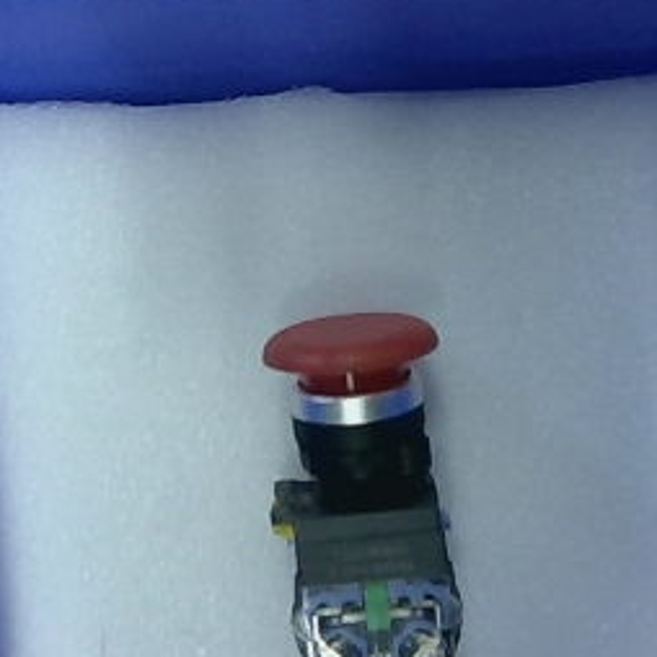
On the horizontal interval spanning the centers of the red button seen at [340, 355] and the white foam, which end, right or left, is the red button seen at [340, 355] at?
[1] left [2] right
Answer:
2
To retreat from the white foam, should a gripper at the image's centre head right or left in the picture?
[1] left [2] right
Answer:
2
